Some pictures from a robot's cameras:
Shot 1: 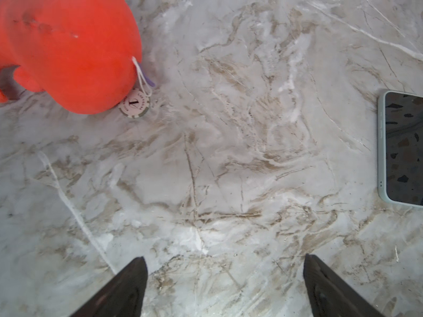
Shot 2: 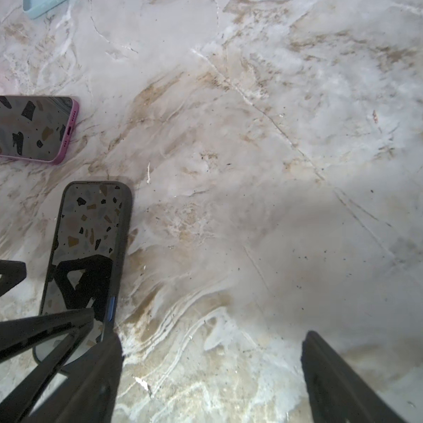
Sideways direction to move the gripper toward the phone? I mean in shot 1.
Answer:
Right
